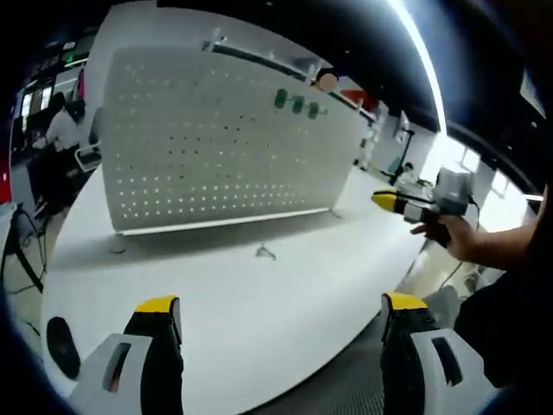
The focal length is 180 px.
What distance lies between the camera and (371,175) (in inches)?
71.66

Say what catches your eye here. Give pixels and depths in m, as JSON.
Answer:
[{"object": "white table", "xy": [259, 328], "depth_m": 0.241}, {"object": "small metal hook", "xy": [265, 252], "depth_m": 0.402}, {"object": "white perforated mounting plate", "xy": [225, 146], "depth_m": 0.337}]

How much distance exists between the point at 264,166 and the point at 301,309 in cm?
31.6

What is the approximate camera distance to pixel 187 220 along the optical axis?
0.377 metres

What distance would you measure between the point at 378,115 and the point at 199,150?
4981mm

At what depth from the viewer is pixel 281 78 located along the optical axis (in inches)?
12.11

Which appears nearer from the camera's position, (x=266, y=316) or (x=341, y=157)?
(x=266, y=316)

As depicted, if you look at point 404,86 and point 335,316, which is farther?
point 404,86

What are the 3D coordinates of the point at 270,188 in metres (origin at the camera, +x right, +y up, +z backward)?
(-0.024, 0.060, -0.466)

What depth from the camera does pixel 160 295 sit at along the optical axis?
0.755 ft

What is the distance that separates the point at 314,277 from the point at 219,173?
0.972ft

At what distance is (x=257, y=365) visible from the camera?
0.187 metres

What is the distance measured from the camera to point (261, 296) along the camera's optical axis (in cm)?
29.9

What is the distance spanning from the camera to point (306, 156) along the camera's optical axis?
47.4cm

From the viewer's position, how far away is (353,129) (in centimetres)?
52.1

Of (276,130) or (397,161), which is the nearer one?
(276,130)

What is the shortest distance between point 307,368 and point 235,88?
0.481m

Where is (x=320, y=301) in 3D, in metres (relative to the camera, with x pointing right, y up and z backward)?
(0.080, -0.172, -0.318)
